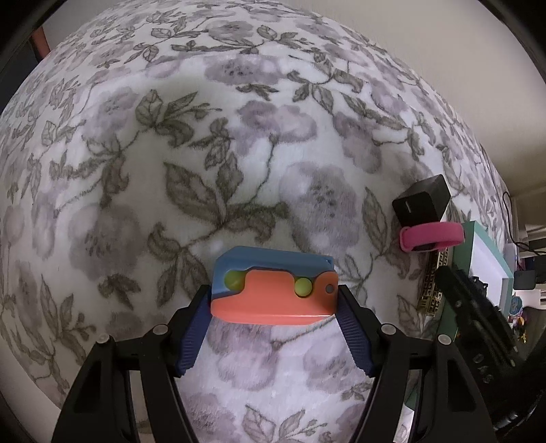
- How far is it from the floral blanket near column 204, row 153 over to the surface at column 413, row 133? I need it in inches. Round it.
- 9 inches.
- Distance of the surface at column 282, row 84 from the lens? I need it in inches. Round it.
- 6 inches.
- Who's closer to the camera, the surface at column 339, row 97 or the floral blanket near column 204, row 153?
- The floral blanket near column 204, row 153.
- From where the camera is, is the surface at column 433, row 230 the more distant one compared to the surface at column 413, row 133?
- No.
- Estimate the true distance between the surface at column 282, row 84 and the surface at column 241, row 298. I need it in inches. Round it.
- 7 inches.
